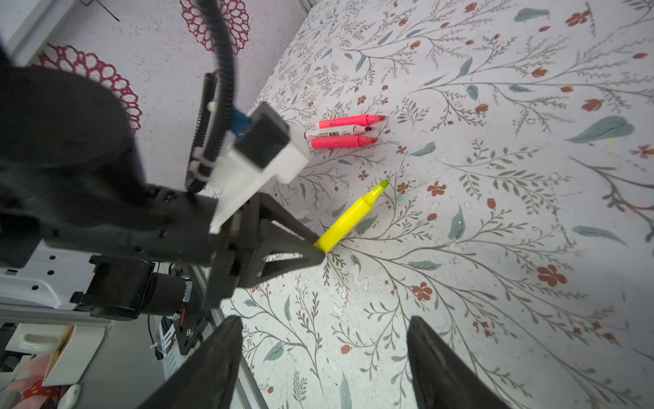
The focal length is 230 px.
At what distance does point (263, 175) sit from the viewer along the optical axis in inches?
6.19

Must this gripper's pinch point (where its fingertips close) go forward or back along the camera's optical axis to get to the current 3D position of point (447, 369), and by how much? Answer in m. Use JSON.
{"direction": "back", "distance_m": 0.027}

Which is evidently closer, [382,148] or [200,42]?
[382,148]

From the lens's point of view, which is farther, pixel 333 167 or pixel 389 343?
pixel 333 167

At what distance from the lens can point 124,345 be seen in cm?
50.5

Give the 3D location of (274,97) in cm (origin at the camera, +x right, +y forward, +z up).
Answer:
(-12.7, 57.2, 23.8)

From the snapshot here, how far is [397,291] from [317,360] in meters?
0.107

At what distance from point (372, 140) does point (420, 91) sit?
86 millimetres

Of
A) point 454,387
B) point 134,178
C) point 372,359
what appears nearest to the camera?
point 454,387

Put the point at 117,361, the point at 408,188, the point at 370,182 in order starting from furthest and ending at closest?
the point at 117,361 > the point at 370,182 > the point at 408,188

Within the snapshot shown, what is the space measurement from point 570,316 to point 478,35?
0.293m

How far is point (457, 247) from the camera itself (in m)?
0.202

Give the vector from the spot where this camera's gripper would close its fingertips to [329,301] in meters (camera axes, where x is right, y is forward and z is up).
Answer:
(0.006, 0.160, -0.056)

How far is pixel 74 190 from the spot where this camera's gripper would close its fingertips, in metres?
0.130

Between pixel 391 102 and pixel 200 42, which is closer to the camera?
pixel 391 102

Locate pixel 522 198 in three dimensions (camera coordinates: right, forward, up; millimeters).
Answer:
(163, 188, 0)

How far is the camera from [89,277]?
30.7 centimetres

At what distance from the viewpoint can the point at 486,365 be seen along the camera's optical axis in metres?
0.162

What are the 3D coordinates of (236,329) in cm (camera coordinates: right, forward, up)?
(-3.6, 9.2, -5.0)

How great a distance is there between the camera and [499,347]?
162 millimetres

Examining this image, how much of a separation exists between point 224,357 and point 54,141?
11.2 cm

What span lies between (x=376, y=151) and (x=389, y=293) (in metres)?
0.167

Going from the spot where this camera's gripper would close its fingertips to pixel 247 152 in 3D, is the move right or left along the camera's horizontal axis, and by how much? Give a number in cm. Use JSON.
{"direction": "left", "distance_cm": 4.9}

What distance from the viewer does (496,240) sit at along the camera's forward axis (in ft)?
0.613

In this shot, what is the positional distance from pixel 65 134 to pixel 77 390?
76.9cm

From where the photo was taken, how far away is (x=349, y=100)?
0.384m

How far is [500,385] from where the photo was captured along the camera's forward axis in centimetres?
15.4
